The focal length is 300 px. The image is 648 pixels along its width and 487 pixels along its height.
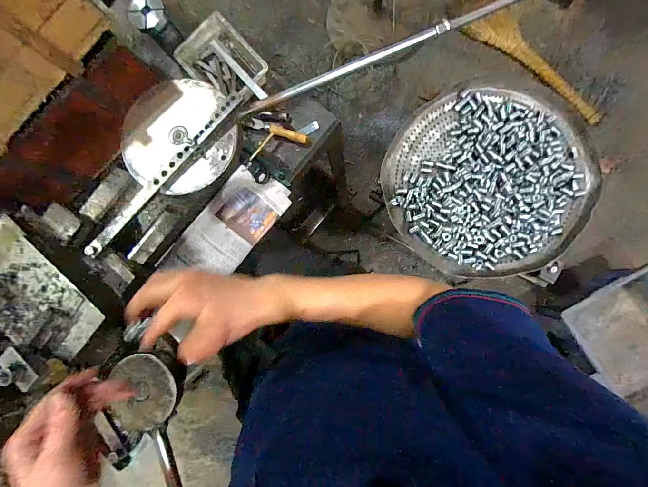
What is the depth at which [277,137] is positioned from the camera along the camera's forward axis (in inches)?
23.80

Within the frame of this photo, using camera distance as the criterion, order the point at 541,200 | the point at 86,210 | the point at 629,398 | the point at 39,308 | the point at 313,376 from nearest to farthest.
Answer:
the point at 313,376 → the point at 39,308 → the point at 86,210 → the point at 541,200 → the point at 629,398

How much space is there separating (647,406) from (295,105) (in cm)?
162.0

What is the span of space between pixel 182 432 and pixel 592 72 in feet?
7.834

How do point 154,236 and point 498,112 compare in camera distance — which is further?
point 498,112

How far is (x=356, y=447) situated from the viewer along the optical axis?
11.44 inches

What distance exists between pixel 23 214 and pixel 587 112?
1755mm

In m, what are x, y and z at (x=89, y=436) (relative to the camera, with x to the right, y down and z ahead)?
(-0.233, 0.192, 0.294)

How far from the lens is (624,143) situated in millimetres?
1322

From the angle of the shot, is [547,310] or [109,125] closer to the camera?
[109,125]

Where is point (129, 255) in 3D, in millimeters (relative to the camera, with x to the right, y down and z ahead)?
(-310, 19, 472)

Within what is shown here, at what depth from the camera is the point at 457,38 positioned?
51.27 inches

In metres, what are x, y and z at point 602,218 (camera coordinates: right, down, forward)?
(1.279, -0.113, 1.362)

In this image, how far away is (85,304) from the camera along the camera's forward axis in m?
0.397

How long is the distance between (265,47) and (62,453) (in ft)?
5.717

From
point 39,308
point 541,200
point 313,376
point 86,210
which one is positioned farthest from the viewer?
point 541,200

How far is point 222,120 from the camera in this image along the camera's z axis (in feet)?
1.485

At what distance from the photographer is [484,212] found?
0.576 metres

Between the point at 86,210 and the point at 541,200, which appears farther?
the point at 541,200

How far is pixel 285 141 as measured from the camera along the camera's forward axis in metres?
0.605

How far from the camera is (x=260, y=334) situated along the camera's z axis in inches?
13.54

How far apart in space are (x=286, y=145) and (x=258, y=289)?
39.6 cm

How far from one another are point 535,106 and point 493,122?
89 millimetres
